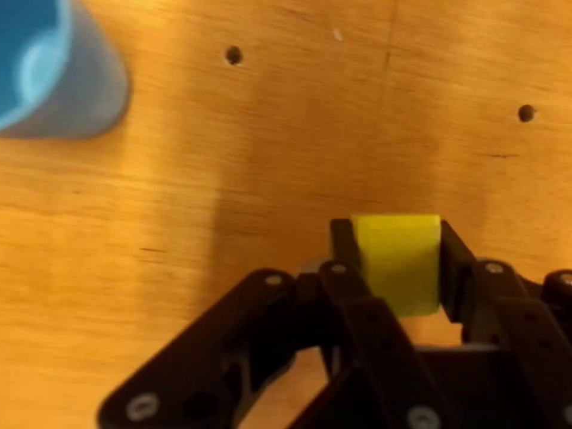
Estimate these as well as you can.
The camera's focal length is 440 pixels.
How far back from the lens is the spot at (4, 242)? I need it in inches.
About 10 inches.
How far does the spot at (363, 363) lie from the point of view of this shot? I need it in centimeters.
About 8 centimeters.
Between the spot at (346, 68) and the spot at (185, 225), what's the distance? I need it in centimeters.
About 13 centimeters.
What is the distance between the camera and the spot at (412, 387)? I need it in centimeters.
About 7 centimeters.
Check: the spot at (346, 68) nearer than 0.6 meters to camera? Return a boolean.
True
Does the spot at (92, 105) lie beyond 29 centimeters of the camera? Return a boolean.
False
